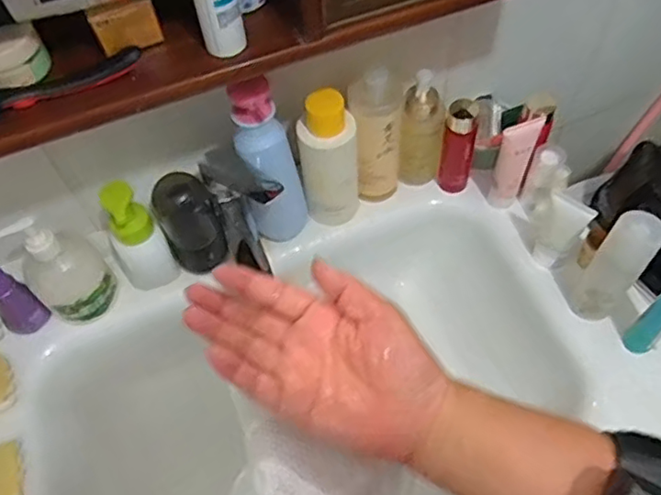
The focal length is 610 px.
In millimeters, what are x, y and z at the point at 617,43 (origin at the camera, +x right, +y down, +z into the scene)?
(494, -352, 1046)

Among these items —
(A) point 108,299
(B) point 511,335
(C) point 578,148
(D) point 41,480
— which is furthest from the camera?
(C) point 578,148

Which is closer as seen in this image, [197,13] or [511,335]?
[197,13]

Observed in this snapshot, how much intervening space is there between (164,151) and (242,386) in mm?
486

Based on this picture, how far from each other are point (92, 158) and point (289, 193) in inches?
9.20

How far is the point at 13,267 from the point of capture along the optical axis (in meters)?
0.686

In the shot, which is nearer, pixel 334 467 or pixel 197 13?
pixel 334 467

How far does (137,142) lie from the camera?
0.746 meters

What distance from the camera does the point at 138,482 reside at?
0.727m

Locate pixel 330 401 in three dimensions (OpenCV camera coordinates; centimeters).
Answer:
(0.0, 8.9, 35.1)

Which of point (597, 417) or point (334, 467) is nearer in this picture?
point (334, 467)

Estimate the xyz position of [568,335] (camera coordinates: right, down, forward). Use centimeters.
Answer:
(28.0, 10.3, 71.3)

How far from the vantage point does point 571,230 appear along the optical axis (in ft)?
2.211

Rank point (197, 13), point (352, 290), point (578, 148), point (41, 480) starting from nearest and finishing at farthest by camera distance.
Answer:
1. point (352, 290)
2. point (197, 13)
3. point (41, 480)
4. point (578, 148)

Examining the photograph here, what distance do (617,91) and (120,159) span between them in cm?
88.9

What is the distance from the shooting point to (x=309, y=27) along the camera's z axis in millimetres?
508

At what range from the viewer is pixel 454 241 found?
826 millimetres

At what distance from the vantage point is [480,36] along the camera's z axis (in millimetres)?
768

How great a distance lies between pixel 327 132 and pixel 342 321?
348mm

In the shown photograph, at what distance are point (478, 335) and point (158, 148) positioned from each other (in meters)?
0.493

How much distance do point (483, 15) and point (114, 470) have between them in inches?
27.87

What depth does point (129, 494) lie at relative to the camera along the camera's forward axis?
2.337 feet

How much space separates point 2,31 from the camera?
482 millimetres
